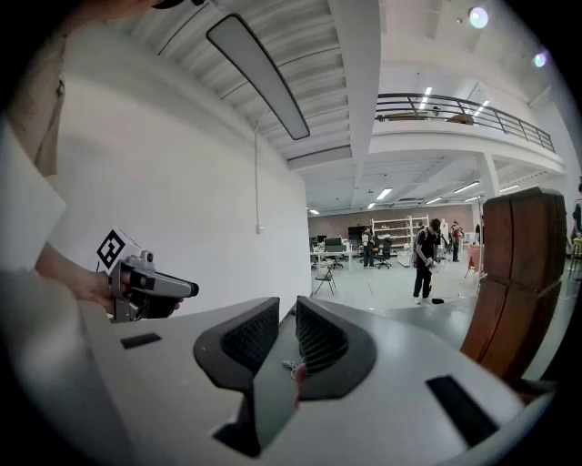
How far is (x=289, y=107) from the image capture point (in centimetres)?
87.8

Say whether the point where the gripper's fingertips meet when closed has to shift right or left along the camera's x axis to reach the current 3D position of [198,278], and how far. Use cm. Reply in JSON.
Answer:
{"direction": "left", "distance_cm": 61.1}

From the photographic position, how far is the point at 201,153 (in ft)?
2.75

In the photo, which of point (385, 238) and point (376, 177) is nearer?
point (376, 177)

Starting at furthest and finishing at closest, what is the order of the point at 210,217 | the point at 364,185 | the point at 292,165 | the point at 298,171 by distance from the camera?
the point at 364,185
the point at 298,171
the point at 292,165
the point at 210,217

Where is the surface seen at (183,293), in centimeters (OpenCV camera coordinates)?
(-18.0, 10.6, 18.3)

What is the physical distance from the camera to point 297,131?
1171 mm

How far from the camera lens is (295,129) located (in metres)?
1.14

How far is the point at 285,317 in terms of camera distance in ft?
6.13

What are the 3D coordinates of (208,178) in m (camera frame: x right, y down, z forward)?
(-0.623, -0.390, 0.912)

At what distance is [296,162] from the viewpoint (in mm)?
2330

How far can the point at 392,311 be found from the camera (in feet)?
5.28

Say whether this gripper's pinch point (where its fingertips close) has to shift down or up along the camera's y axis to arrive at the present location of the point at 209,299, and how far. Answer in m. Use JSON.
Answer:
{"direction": "down", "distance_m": 0.446}

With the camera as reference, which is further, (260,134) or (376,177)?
(376,177)

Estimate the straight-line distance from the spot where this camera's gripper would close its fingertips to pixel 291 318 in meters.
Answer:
2.20

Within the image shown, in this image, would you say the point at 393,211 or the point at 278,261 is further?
the point at 393,211

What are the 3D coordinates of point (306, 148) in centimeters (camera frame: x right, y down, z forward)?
(24.8, -134.9, 206.6)

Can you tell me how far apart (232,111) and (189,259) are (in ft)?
4.84

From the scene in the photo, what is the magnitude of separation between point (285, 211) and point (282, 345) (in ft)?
6.07

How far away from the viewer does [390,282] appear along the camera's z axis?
129.16 inches

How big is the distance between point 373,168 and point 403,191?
2.64 metres

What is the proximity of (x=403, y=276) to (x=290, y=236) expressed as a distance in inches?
158.03

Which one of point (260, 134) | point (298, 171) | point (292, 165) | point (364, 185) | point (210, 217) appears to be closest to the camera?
point (210, 217)

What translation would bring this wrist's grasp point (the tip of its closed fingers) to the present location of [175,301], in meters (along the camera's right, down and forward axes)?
(-0.205, 0.078, 0.083)

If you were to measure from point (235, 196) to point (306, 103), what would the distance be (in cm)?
127.6

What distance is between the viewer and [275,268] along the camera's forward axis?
1.75 meters

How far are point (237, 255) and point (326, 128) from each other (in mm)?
1922
